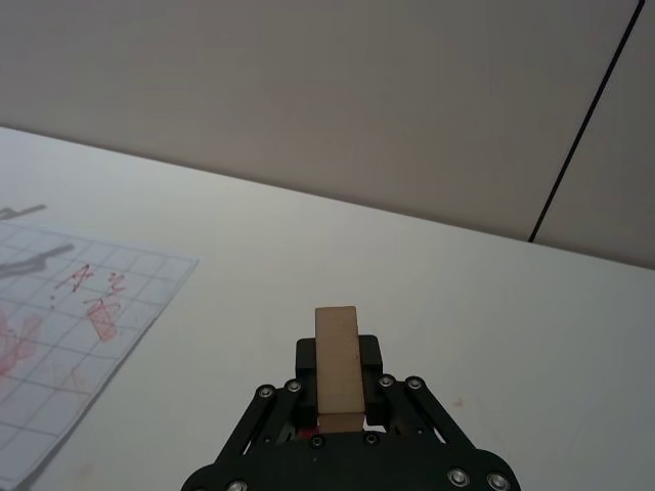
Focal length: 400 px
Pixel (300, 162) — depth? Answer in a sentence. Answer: The camera sees pixel (300, 162) at a depth of 489 mm.
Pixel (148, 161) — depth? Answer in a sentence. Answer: The camera sees pixel (148, 161) at a depth of 509 mm.
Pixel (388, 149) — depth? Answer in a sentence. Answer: The camera sees pixel (388, 149) at a depth of 458 mm.
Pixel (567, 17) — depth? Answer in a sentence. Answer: The camera sees pixel (567, 17) at a depth of 355 mm.
